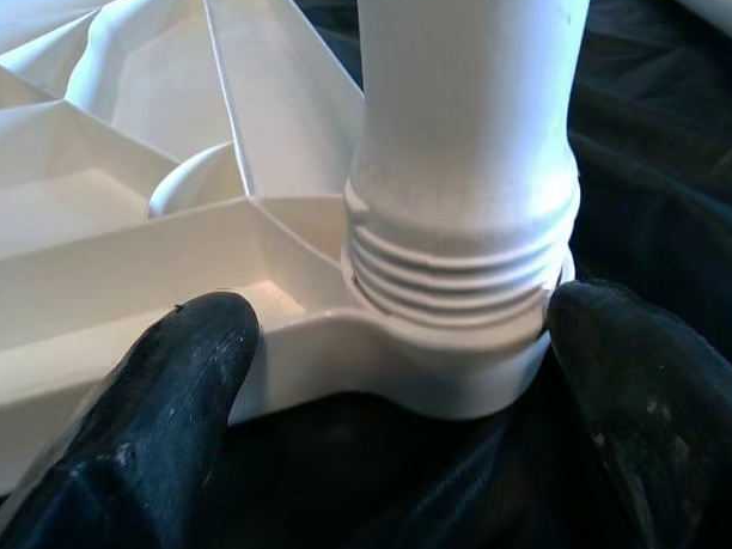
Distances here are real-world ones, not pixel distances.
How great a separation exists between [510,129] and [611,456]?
54mm

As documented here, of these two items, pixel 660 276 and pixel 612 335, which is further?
pixel 660 276

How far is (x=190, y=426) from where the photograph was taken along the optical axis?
68 millimetres

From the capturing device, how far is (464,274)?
87mm

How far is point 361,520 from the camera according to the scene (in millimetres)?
97

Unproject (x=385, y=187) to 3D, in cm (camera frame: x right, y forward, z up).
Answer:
(0.4, 8.6, 1.6)

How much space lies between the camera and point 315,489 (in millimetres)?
103

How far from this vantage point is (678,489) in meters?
0.062

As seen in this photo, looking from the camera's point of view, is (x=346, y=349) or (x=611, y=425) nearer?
(x=611, y=425)

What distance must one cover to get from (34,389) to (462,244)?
0.284ft

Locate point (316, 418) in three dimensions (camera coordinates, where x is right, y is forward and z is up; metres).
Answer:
(-0.011, 0.111, -0.033)

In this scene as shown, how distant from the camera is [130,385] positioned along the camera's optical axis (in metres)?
0.063

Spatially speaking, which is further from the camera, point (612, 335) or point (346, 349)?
point (346, 349)

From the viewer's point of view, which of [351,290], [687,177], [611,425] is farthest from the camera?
[687,177]

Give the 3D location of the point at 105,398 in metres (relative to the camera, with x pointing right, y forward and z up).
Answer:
(-0.034, 0.063, -0.016)

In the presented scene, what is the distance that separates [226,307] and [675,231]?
135 mm

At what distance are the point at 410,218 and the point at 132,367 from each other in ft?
0.164

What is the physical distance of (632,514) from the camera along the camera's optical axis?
0.235ft

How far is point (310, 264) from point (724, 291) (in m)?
0.111

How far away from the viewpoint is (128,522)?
5.7 cm

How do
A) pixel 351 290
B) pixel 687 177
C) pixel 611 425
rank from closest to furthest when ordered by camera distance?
pixel 611 425 < pixel 351 290 < pixel 687 177

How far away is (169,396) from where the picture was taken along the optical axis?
64 millimetres
